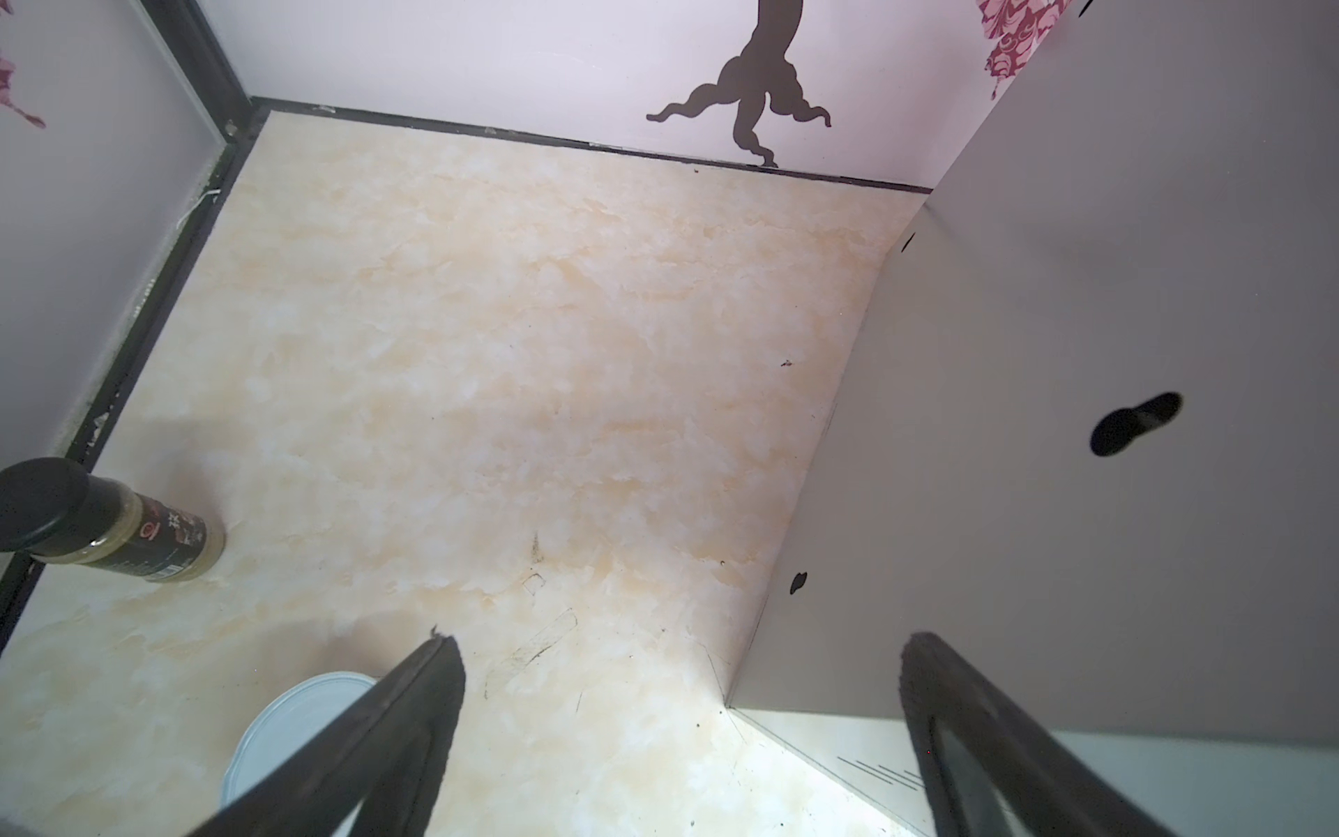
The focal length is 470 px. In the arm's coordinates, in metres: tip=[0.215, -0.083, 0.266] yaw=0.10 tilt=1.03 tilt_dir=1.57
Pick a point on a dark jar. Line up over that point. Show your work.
Dark jar: at (127, 542)
Spot straight below the gripper: (604, 700)
Offset right in the image ≈ -0.258 m
Offset up in the image ≈ 0.066 m
Image right, in the arm's axes = (cos(yaw), sin(yaw)) = (cos(0.10), sin(0.10)) = (0.995, 0.100)
Image up, in the arm's axes = (-sin(yaw), cos(yaw)) = (-0.100, 0.995)
Move = offset right · image right + offset up · image up = -0.258 · (0.995, 0.100) + 0.066 · (-0.100, 0.995) = (-0.263, 0.040) m
Goal = tip + move = (0.215, -0.083) + (-0.263, 0.040) = (-0.048, -0.043) m
Length of the move = √((-0.263)² + 0.040²) = 0.266 m
Lined up to begin with (within 0.02 m)? 0.266 ≥ 0.02, so no
